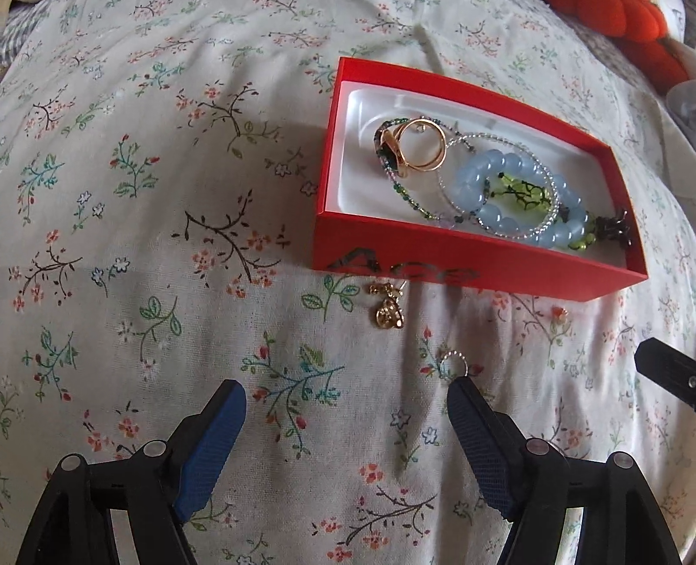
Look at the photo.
Say whether the point at (411, 286) is located less than 80 mm from the camera that shot this. Return a boolean.
Answer: False
Depth to the point at (175, 400), please.
Answer: 124 mm.
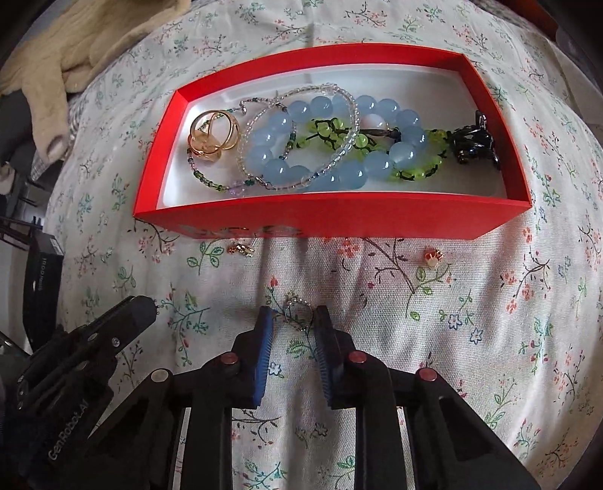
Say whether the point at (117, 241) is located less than 390 mm from the camera that shot this. Return a boolean.
Answer: True
Depth to the point at (478, 306), please.
Answer: 98 mm.
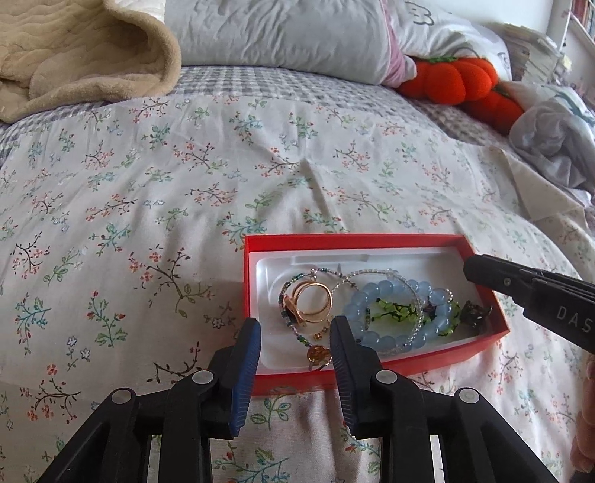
Say whether the point at (311, 381) is located less than 200 mm from the camera that shot this. Return a boolean.
Answer: True
Depth to the point at (511, 205), please.
Answer: 405 mm.
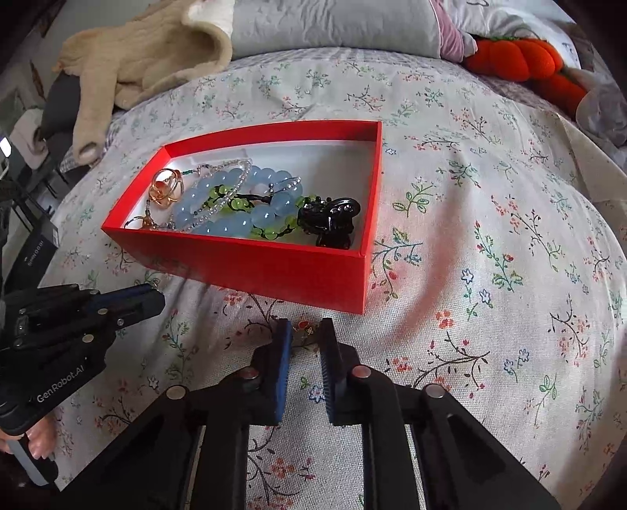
Say whether the point at (307, 407) is located less than 80 mm from the camera that shot this. Return a boolean.
Answer: False
Depth to the point at (154, 247), please.
Answer: 122 mm.
